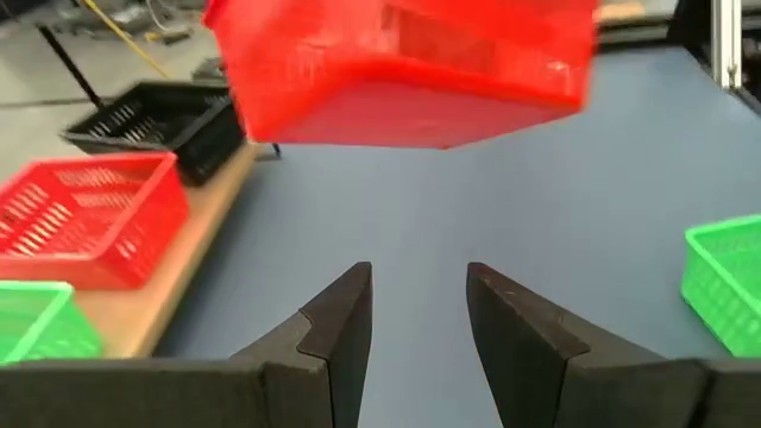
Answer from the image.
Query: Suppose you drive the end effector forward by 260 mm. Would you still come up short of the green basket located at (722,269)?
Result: No.
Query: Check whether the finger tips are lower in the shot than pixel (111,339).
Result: No.
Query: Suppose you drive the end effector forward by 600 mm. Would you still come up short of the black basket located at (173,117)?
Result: No.
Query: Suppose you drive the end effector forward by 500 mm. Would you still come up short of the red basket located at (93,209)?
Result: No.
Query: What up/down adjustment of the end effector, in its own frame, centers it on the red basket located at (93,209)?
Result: Go 63 mm down.
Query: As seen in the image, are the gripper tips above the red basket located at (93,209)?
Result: No.
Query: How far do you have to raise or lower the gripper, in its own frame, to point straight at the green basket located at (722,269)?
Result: It's 52 mm down.
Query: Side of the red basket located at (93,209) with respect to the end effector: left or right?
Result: I'd say left.
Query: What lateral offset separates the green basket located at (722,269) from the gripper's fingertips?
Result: About 192 mm right, I think.
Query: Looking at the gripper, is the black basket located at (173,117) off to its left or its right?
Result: Left, judging by the image.
